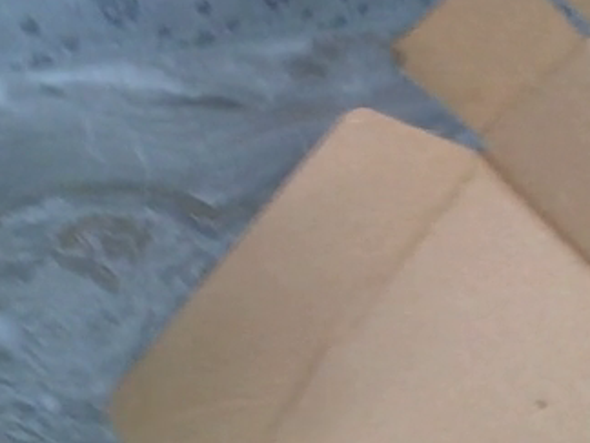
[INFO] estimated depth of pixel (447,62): 213 millimeters.
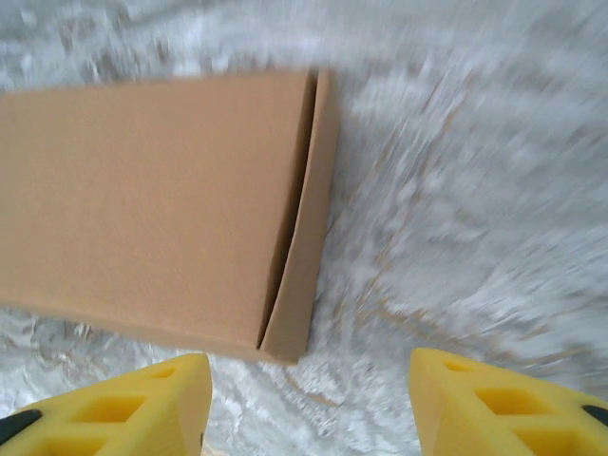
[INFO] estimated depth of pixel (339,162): 250 millimeters.
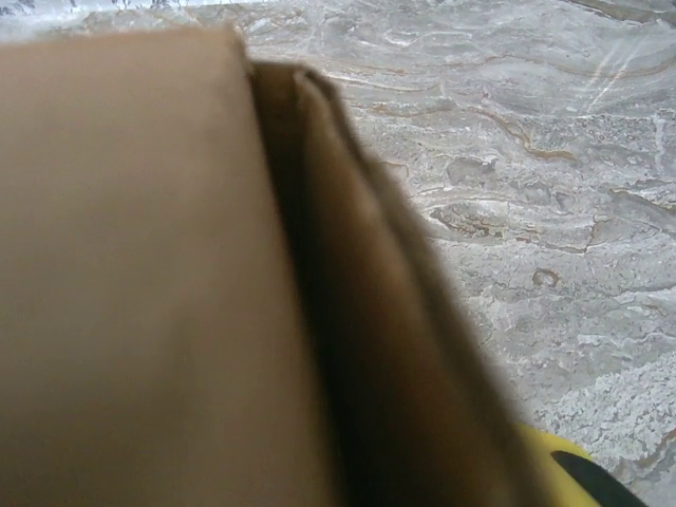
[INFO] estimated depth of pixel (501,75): 298 millimeters.
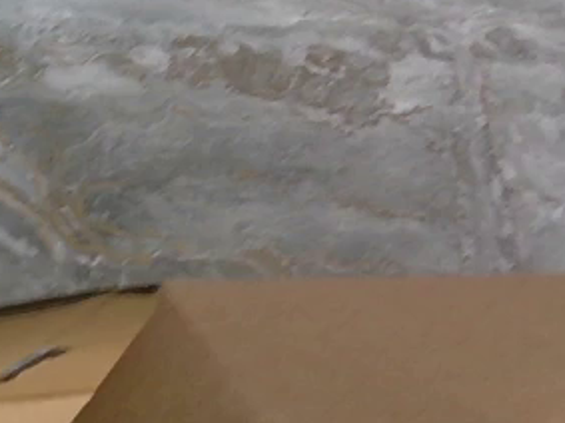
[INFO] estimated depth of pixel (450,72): 435 millimeters.
